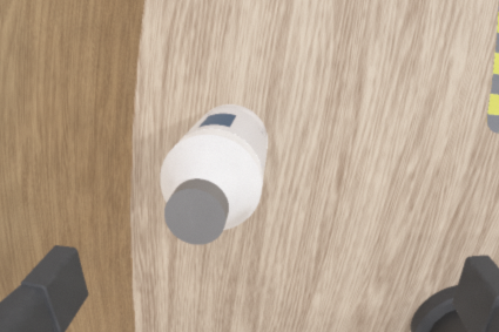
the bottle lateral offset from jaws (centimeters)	left by 3
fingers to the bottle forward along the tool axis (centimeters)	10
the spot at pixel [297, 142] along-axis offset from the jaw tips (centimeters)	21
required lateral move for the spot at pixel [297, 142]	right
